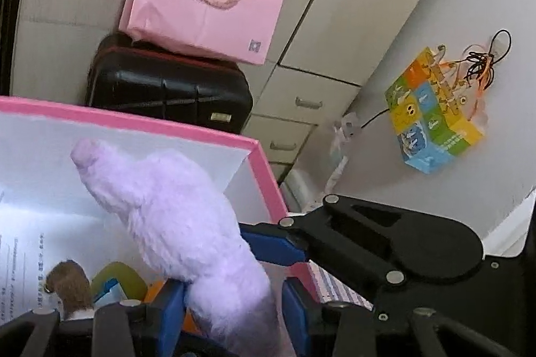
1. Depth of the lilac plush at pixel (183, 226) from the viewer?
13.5 cm.
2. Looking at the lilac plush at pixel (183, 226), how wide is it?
3.7 cm.
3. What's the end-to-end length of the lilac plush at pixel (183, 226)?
9.3 cm.
